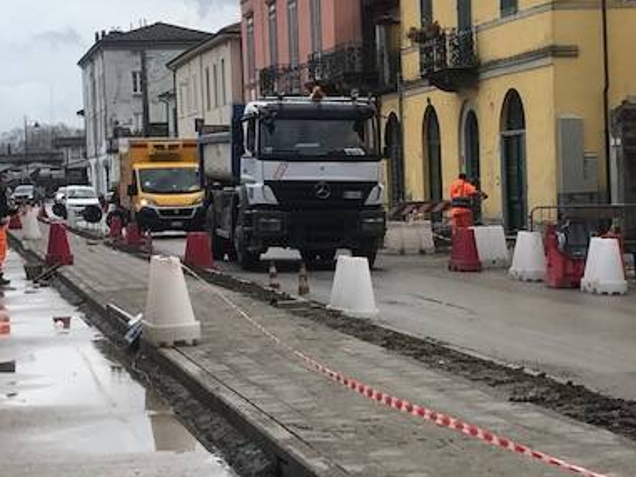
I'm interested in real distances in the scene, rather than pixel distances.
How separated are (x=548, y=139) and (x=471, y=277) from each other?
10.0 metres

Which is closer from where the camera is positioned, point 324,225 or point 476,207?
point 324,225

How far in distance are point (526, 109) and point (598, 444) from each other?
27014 millimetres

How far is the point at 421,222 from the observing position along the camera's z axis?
33.1 metres

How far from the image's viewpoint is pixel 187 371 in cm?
1191

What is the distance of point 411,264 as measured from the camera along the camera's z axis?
1124 inches

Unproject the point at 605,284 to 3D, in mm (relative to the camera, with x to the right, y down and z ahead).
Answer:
(3974, 635, 20426)

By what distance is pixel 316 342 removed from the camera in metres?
13.9

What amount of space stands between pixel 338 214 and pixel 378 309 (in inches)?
305

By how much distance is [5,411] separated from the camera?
1096cm

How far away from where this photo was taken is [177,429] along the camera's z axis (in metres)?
10.1

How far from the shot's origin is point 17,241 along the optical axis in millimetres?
41973

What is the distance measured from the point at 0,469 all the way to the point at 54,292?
572 inches

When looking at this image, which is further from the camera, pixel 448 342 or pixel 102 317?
pixel 102 317

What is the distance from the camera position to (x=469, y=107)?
39.1m

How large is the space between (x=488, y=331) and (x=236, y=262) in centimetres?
1516

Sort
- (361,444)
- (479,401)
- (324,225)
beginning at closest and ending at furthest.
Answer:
(361,444)
(479,401)
(324,225)

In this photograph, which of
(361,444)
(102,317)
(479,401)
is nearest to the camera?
(361,444)

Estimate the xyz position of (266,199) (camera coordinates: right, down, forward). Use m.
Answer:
(-0.91, -0.69, 26.22)

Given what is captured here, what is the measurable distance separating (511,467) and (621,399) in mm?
2962

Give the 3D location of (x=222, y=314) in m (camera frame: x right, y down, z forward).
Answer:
(-1.07, 0.86, 16.70)

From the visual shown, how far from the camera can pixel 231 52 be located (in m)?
71.7

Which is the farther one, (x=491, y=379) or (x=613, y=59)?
(x=613, y=59)
